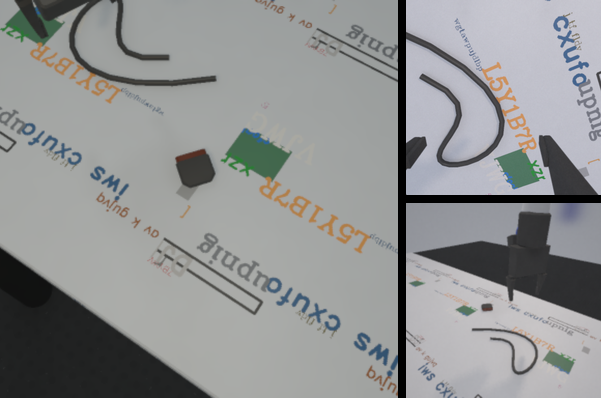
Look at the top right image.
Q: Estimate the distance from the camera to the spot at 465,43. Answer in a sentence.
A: It's roughly 19.5 cm from the lens.
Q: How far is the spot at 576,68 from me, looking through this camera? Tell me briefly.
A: Roughly 19.7 cm from the viewpoint.
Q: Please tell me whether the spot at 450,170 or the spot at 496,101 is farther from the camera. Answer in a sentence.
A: The spot at 450,170 is farther.
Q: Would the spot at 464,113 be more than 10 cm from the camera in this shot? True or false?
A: true
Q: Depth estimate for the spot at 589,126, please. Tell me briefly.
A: 21.9 cm or so.
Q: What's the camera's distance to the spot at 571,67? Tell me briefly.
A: Somewhere near 19.7 cm.
